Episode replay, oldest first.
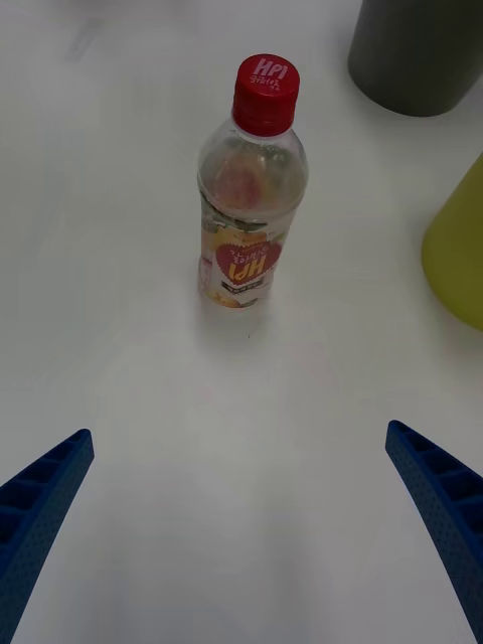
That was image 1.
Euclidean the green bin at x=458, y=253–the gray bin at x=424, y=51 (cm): 22.8
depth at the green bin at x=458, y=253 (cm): 34.6
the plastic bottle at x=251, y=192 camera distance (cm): 22.0
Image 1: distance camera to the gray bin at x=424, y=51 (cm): 40.3
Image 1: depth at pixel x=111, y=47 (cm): 46.5
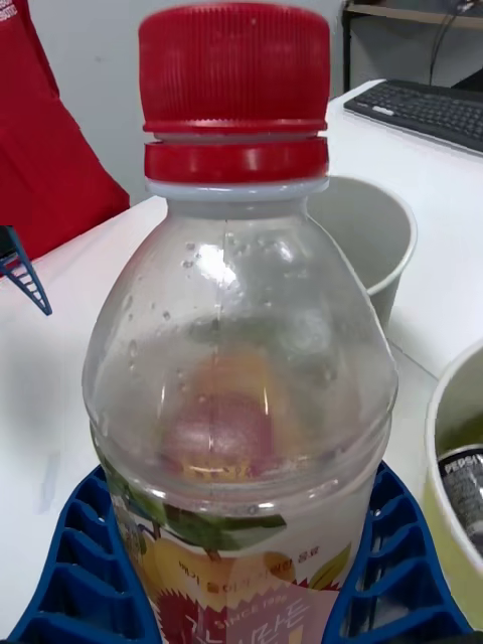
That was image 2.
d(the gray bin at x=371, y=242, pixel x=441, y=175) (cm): 41.5
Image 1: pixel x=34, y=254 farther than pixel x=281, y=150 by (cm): 14.4
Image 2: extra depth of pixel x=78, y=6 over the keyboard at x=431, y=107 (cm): 37.0
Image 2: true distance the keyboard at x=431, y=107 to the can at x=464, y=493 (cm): 89.4
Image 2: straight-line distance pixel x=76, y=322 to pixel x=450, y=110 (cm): 89.5
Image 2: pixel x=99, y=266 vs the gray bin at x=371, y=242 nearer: gray bin at x=371, y=242
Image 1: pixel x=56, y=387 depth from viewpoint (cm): 31.5
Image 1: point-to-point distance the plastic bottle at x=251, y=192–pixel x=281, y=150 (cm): 2.7
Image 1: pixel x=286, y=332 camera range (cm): 36.0
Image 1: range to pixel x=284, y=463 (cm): 31.9
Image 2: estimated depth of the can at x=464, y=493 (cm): 28.5
